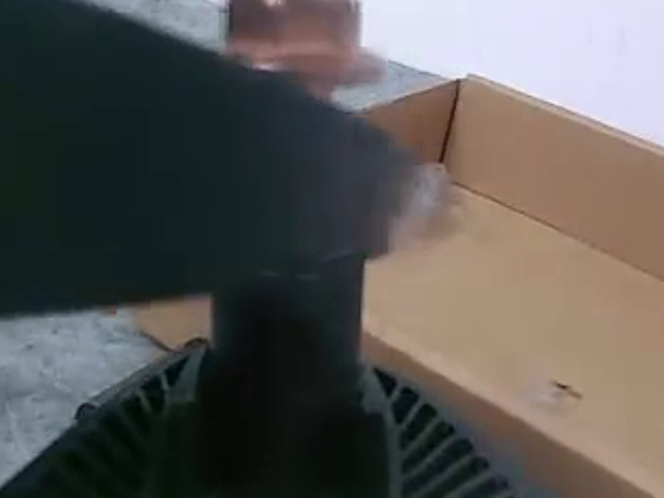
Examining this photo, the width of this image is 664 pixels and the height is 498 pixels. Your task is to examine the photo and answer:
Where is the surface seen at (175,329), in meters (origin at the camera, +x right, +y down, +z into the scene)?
(-0.040, 0.020, 0.243)

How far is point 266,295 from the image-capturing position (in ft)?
0.364

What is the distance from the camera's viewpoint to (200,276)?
0.083m

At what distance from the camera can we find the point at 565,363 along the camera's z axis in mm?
265

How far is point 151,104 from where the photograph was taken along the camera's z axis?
72 mm

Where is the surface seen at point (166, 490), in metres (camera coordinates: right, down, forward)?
(-0.017, 0.025, 0.100)

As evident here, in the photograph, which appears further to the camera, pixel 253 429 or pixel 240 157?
pixel 253 429

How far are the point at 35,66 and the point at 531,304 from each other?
0.787 feet

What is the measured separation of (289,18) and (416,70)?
1.230 ft

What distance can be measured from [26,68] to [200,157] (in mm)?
21

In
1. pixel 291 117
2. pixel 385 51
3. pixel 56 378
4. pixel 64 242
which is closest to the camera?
pixel 64 242

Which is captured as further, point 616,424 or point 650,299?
point 650,299

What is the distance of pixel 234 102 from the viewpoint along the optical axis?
0.081m

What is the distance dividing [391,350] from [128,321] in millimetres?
101

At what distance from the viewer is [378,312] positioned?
10.68 inches

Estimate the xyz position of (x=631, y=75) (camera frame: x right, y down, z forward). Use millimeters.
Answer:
(132, -77, 417)

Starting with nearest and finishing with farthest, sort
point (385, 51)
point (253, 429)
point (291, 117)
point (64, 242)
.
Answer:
point (64, 242), point (291, 117), point (253, 429), point (385, 51)

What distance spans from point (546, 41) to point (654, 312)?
18.1cm

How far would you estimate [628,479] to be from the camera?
0.165m

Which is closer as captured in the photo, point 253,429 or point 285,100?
point 285,100

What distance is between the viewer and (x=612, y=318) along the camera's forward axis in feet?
0.935

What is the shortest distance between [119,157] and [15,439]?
0.531ft

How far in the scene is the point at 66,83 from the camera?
63mm
